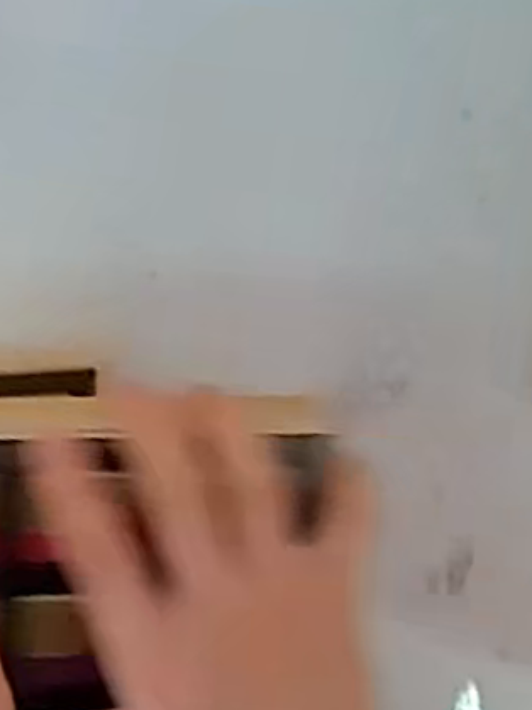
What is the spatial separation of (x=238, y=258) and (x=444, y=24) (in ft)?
0.430

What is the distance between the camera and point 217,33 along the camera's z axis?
474mm

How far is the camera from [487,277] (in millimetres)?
492

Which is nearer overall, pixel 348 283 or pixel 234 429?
pixel 234 429

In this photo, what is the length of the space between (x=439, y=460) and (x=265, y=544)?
166mm

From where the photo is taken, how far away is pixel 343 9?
47.3cm

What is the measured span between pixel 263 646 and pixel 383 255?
19.8 centimetres

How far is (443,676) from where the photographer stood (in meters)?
0.518

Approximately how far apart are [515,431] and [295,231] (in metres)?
0.130

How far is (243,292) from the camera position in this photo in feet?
1.606

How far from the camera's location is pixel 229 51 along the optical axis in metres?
0.475

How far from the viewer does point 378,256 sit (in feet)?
1.606

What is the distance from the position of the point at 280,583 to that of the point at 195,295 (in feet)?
0.559

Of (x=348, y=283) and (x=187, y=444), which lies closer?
(x=187, y=444)

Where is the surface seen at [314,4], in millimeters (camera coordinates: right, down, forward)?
(20, -148, 472)

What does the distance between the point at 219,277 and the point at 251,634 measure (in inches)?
7.21

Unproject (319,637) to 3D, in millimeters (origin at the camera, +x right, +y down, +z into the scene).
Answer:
(17, 90, 361)

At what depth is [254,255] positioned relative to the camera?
48.8 centimetres

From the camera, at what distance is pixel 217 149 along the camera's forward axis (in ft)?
1.583

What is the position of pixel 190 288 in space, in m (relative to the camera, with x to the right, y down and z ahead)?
(-0.033, -0.029, 0.489)
